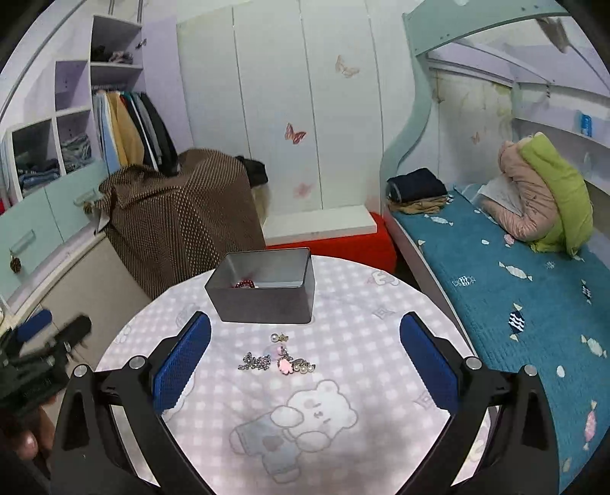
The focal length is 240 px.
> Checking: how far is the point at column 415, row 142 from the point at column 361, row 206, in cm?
54.6 centimetres
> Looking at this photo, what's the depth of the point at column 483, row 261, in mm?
751 millimetres
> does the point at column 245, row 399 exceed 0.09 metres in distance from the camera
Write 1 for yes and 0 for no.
1
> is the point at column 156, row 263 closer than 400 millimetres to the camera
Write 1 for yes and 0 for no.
0
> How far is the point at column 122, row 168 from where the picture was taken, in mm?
784 millimetres
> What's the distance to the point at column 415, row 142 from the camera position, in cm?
122.2 centimetres
